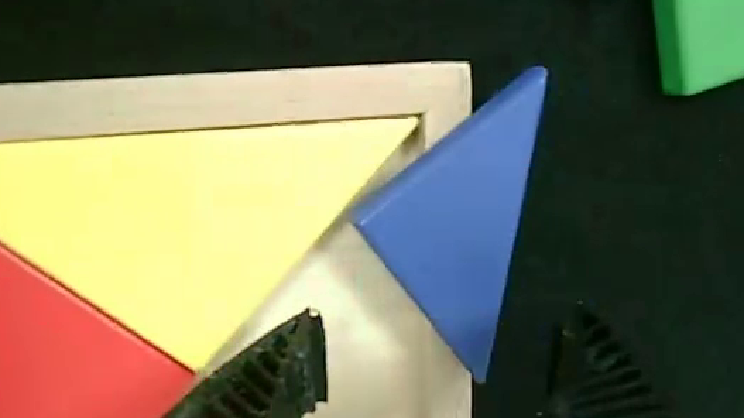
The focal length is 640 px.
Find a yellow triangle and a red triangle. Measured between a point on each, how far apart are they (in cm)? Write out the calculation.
Yellow triangle: pixel (175, 212), depth ≈ 13.7 cm
Red triangle: pixel (33, 397), depth ≈ 13.9 cm
Gap across the image ≈ 5.1 cm
Depth gap = 13.9 − 13.7 = 0.2 cm
Total distance = √(gap across the image² + depth gap²) = √(5.1² + 0.2²) = 5.1 cm
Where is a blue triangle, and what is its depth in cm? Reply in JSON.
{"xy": [459, 233], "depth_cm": 14.7}
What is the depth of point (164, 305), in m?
0.142
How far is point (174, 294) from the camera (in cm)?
14.2
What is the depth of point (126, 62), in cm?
13.0
